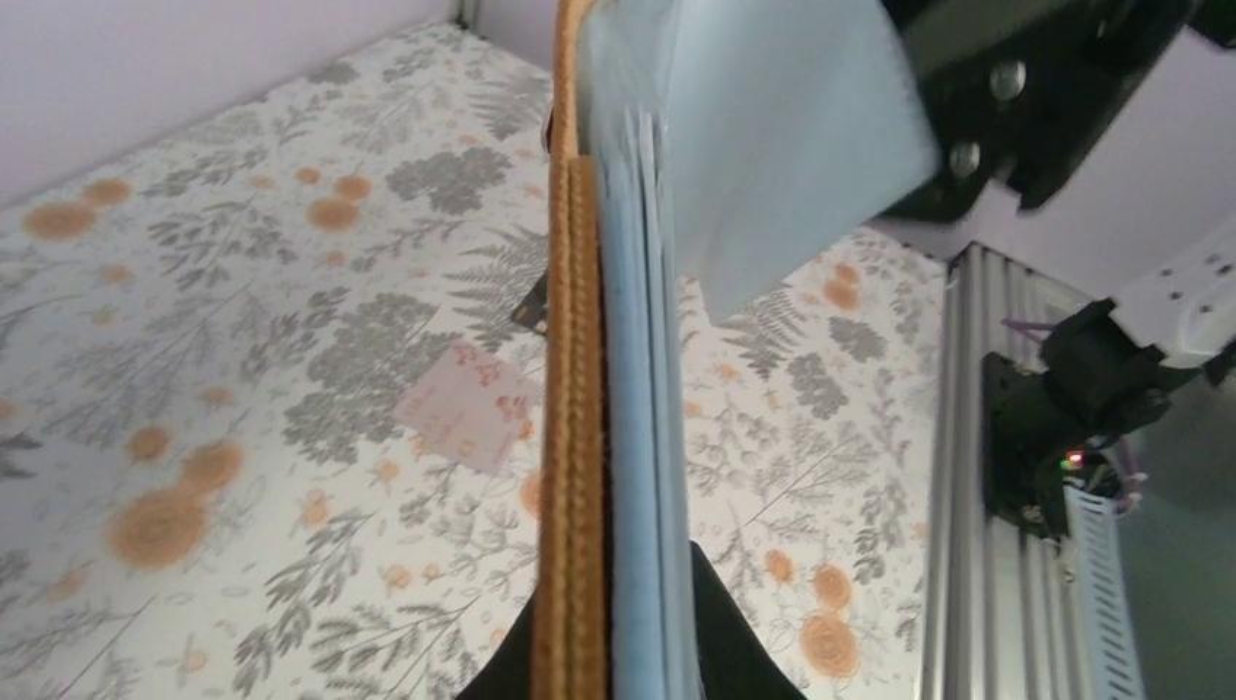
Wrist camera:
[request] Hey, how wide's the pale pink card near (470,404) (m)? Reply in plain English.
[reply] For the pale pink card near (470,404), the width is 0.080 m.
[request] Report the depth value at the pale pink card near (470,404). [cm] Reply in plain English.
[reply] The pale pink card near (470,404) lies at roughly 44.5 cm from the camera.
